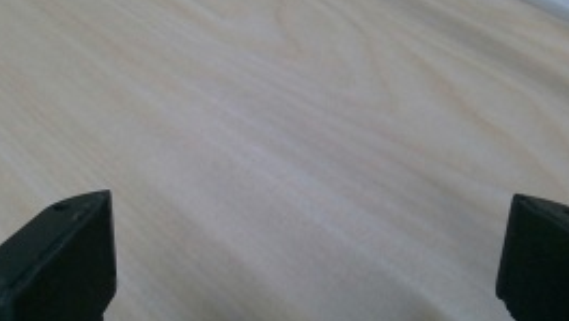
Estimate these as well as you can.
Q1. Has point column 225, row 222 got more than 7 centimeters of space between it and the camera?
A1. yes

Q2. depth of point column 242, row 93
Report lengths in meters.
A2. 0.158 meters

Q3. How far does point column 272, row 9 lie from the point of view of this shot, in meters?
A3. 0.179 meters

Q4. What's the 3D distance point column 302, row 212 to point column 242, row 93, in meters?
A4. 0.048 meters

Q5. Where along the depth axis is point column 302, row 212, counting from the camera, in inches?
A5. 5.3 inches

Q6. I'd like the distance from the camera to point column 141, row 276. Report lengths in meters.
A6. 0.125 meters

